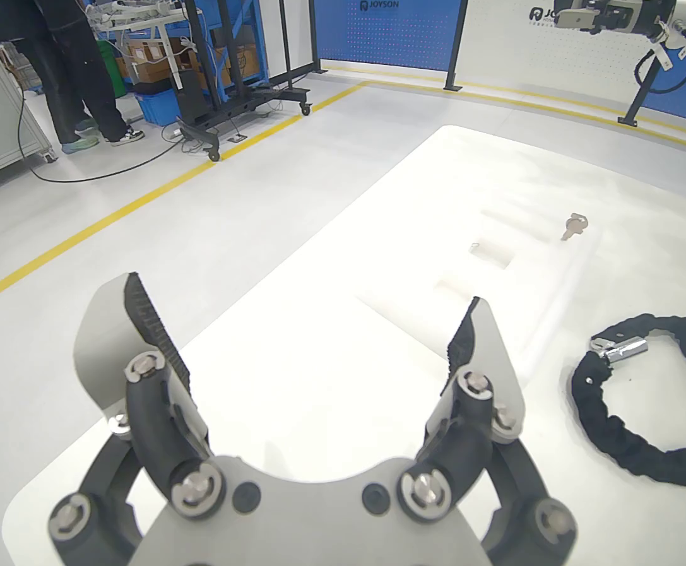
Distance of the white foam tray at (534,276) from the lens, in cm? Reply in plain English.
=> The distance from the camera to the white foam tray at (534,276) is 37.8 cm.
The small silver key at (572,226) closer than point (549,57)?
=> Yes
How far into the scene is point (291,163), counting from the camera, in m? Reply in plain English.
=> The distance from the camera to point (291,163) is 1.879 m.
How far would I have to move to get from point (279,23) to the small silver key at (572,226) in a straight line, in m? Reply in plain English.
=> Taking depth into account, point (279,23) and the small silver key at (572,226) are 3.449 m apart.
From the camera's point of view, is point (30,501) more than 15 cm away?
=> Yes
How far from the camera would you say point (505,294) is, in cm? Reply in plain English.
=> In this image, the depth of point (505,294) is roughly 36.0 cm.
